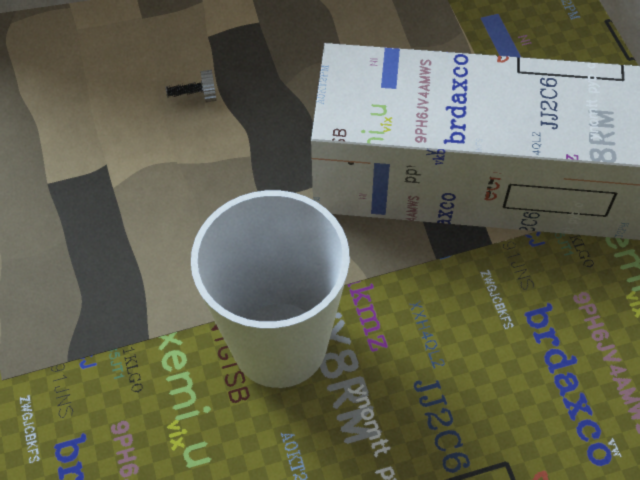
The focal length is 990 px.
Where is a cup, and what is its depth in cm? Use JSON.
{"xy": [272, 281], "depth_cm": 52.0}
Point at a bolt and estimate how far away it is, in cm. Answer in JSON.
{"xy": [196, 87], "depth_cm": 60.4}
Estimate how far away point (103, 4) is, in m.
0.657
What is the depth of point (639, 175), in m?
0.507
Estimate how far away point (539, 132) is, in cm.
51.2
